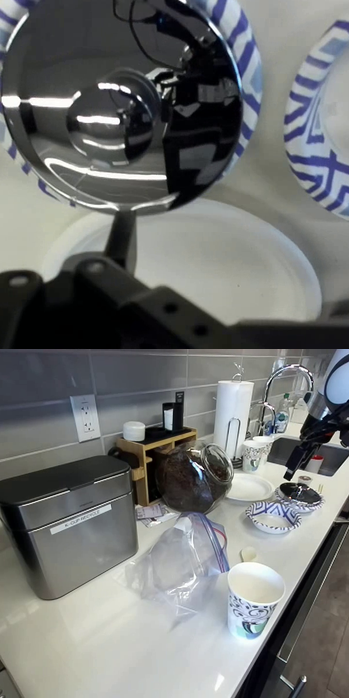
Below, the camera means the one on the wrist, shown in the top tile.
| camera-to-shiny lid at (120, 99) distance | 8.8 inches |
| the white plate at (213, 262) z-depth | 13.3 inches |
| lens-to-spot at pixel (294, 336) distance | 3.6 inches |
